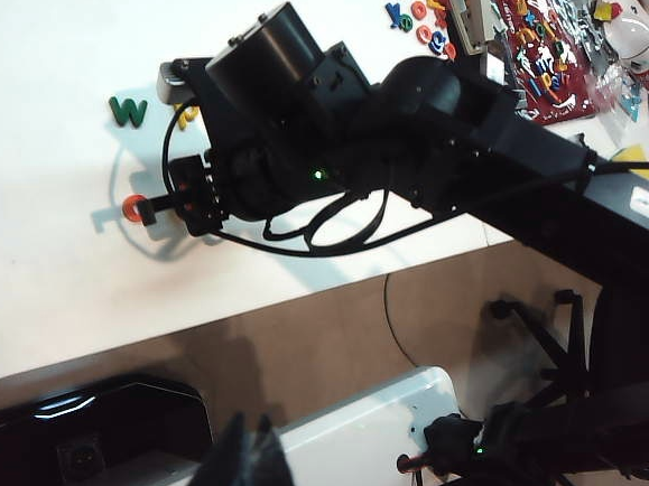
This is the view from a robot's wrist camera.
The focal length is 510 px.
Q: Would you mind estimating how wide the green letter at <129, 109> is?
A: My estimate is 2.8 centimeters.
